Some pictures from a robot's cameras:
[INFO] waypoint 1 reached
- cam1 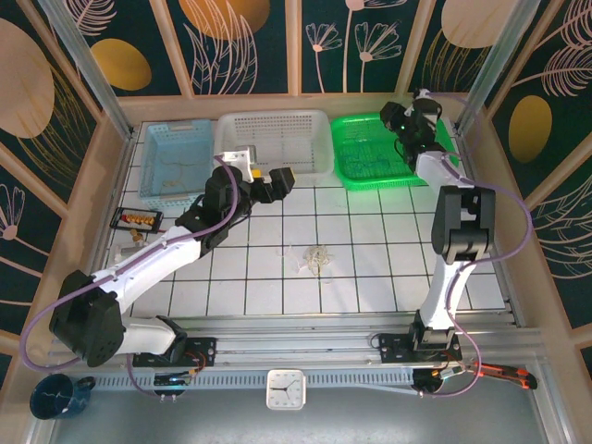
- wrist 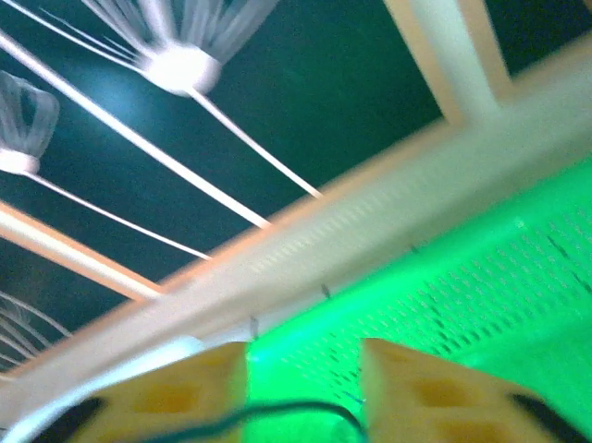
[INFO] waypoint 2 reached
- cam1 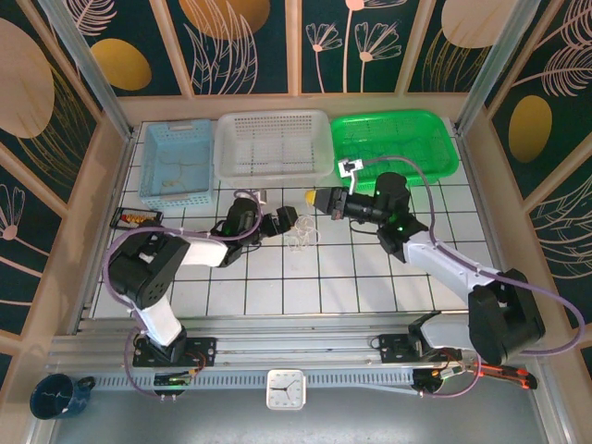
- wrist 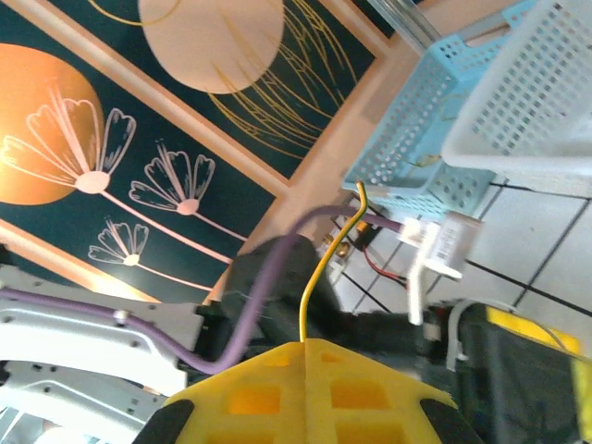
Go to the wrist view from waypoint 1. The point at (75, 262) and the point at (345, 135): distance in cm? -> approx. 27.9 cm
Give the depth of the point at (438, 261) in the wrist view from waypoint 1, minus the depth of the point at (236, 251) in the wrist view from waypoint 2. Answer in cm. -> -54.5 cm
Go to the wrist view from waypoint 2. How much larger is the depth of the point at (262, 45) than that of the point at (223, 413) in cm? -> approx. 61.9 cm
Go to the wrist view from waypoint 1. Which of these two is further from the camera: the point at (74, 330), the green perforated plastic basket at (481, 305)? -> the point at (74, 330)
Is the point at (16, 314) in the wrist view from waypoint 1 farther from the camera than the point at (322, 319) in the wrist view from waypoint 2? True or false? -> true
